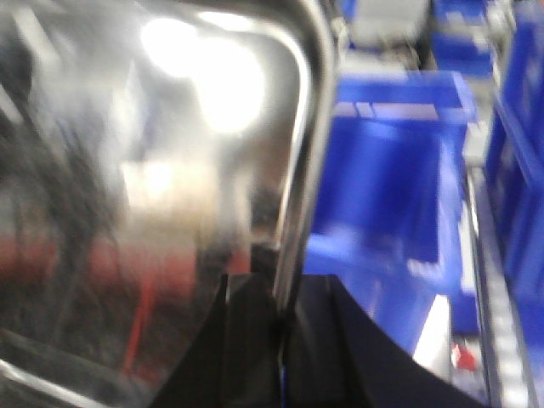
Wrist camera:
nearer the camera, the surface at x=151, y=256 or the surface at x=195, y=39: the surface at x=195, y=39
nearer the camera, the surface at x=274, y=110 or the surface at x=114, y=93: the surface at x=274, y=110
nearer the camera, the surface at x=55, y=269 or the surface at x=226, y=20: the surface at x=226, y=20
